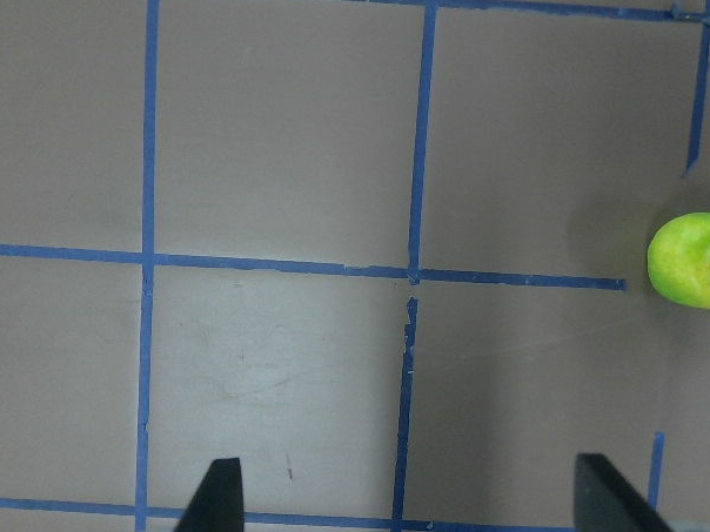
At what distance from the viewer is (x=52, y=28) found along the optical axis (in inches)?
18.81

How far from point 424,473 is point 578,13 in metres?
0.437

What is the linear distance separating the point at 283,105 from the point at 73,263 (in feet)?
0.780

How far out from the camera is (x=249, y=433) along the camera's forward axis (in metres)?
0.508

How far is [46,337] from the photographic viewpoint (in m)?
0.502

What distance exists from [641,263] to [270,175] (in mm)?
344

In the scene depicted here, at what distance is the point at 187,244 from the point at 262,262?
0.069 meters

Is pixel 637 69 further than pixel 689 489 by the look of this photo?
No

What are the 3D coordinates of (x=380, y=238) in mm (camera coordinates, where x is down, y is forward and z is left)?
(-24, 490, -23)

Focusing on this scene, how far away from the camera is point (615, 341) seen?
1.623 ft

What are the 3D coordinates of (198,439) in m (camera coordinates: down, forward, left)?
(0.162, 0.509, 0.146)

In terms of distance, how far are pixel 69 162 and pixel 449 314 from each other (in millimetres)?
366

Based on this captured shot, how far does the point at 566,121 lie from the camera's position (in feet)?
1.569

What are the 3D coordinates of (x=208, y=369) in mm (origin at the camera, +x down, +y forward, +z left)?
(95, 503, 135)

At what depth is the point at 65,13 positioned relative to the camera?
18.76 inches

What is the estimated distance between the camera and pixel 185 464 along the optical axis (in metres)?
0.511

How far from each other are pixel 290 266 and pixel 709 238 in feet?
1.133

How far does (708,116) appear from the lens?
47.6 cm

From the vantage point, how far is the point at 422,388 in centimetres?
50.1
